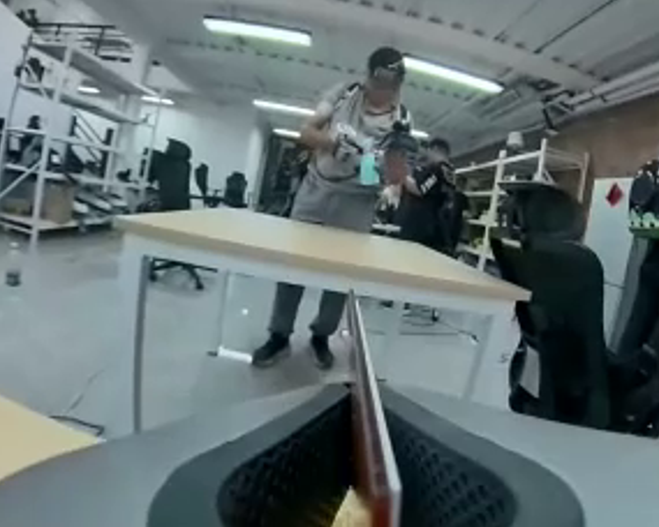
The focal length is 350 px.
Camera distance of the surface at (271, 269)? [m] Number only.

0.747

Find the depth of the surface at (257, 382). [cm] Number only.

163.4

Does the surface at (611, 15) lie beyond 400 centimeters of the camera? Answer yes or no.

no

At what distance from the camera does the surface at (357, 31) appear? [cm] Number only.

320.0

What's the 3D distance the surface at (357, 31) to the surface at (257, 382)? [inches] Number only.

136.2

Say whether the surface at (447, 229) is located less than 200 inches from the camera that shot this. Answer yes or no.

yes

